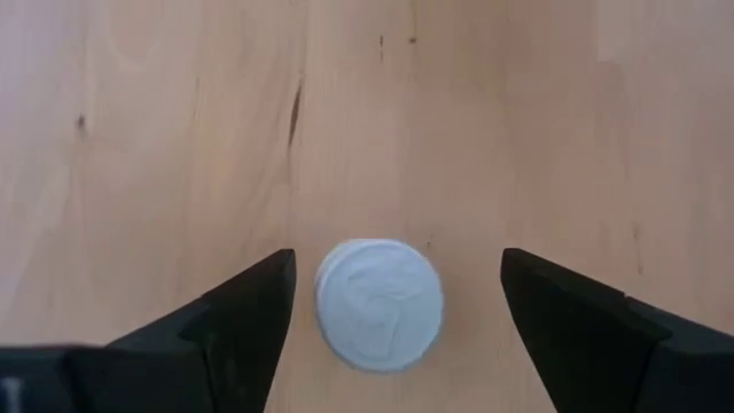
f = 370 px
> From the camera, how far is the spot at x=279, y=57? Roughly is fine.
Close to 16 cm.
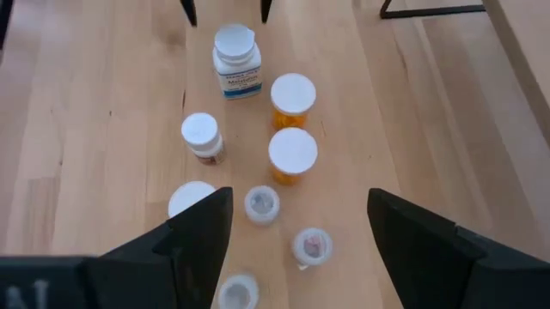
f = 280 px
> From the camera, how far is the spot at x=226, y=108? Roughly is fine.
Close to 33 cm.
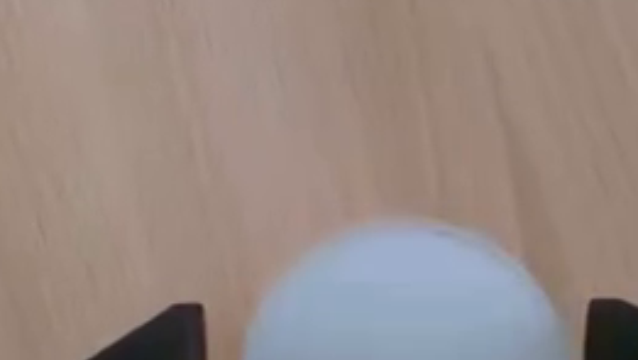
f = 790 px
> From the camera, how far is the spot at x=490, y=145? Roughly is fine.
Close to 17 cm.
